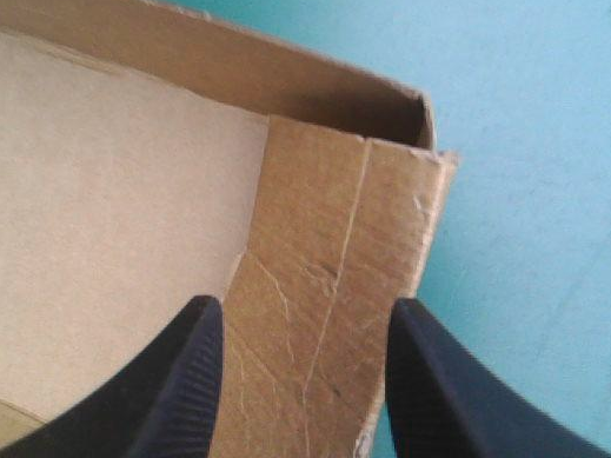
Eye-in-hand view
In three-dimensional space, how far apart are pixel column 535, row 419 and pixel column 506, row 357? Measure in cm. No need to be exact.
Roughly 19 centimetres.
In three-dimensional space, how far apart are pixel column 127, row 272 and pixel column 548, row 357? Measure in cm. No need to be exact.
Roughly 19 centimetres.
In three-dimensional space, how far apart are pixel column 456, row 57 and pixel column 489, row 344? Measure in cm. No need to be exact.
Roughly 13 centimetres.
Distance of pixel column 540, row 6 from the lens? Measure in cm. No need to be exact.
Approximately 25 centimetres.
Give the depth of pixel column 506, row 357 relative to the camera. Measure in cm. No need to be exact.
It's about 26 centimetres away.
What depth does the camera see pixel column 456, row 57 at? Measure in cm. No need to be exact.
Around 25 centimetres.
